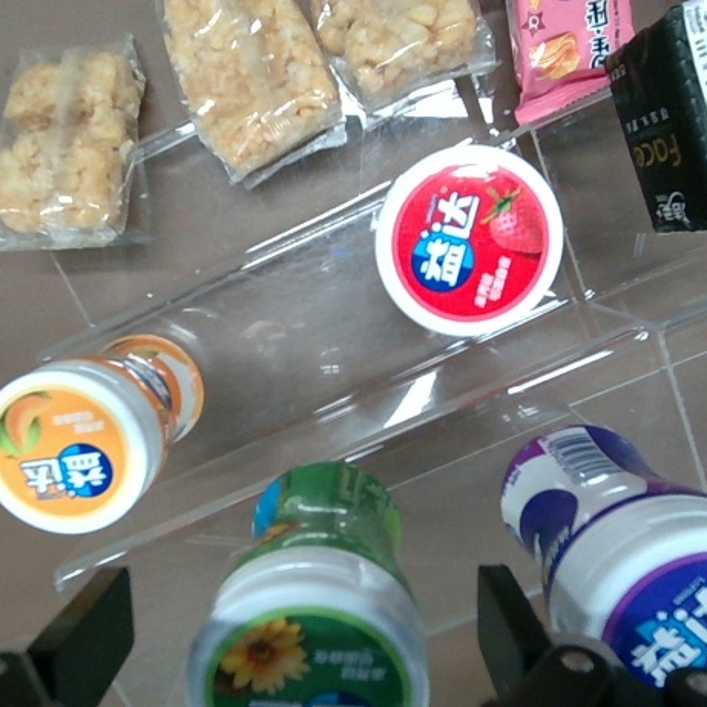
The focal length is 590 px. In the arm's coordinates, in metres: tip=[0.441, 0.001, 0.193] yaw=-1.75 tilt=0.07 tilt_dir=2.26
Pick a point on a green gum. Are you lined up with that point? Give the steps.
Green gum: pixel (309, 620)
Spot straight below the gripper: (310, 572)
Error right in the picture ≈ 0.002 m
Error up in the picture ≈ 0.005 m (measured in the arm's xy plane; from this camera angle, the point appears below the landing spot)
Picture right, in the arm's axes = (cos(yaw), sin(yaw)) = (cos(-1.75), sin(-1.75)) = (-0.178, -0.984)
Picture up, in the arm's axes = (-sin(yaw), cos(yaw)) = (0.984, -0.178)
Move = error right · picture right + error up · picture up = 0.002 · (-0.178, -0.984) + 0.005 · (0.984, -0.178) = (0.005, -0.003) m
New position = tip + move = (0.441, 0.001) + (0.005, -0.003) = (0.446, -0.002) m
Distance to move = √(0.005² + (-0.003)²) = 0.006 m
Lined up (within 0.02 m)? 0.006 < 0.02, so yes
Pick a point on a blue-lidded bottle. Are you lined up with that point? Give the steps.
Blue-lidded bottle: pixel (669, 574)
Spot straight below the gripper: (310, 572)
Error right in the picture ≈ 0.078 m
Error up in the picture ≈ 0.015 m
Picture right, in the arm's axes = (cos(yaw), sin(yaw)) = (cos(-1.75), sin(-1.75)) = (-0.178, -0.984)
Picture up, in the arm's axes = (-sin(yaw), cos(yaw)) = (0.984, -0.178)
Move = error right · picture right + error up · picture up = 0.078 · (-0.178, -0.984) + 0.015 · (0.984, -0.178) = (0.001, -0.079) m
New position = tip + move = (0.441, 0.001) + (0.001, -0.079) = (0.442, -0.078) m
Distance to move = √(0.001² + (-0.079)²) = 0.079 m
Lined up (within 0.02 m)? 0.079 ≥ 0.02, so no
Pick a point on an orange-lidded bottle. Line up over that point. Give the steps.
Orange-lidded bottle: pixel (82, 439)
Spot straight below the gripper: (310, 572)
Error right in the picture ≈ -0.074 m
Error up in the picture ≈ 0.027 m
Picture right, in the arm's axes = (cos(yaw), sin(yaw)) = (cos(-1.75), sin(-1.75)) = (-0.178, -0.984)
Picture up, in the arm's axes = (-sin(yaw), cos(yaw)) = (0.984, -0.178)
Move = error right · picture right + error up · picture up = -0.074 · (-0.178, -0.984) + 0.027 · (0.984, -0.178) = (0.040, 0.068) m
New position = tip + move = (0.441, 0.001) + (0.040, 0.068) = (0.481, 0.069) m
Distance to move = √(0.040² + 0.068²) = 0.079 m
Lined up to begin with (within 0.02 m)? 0.079 ≥ 0.02, so no
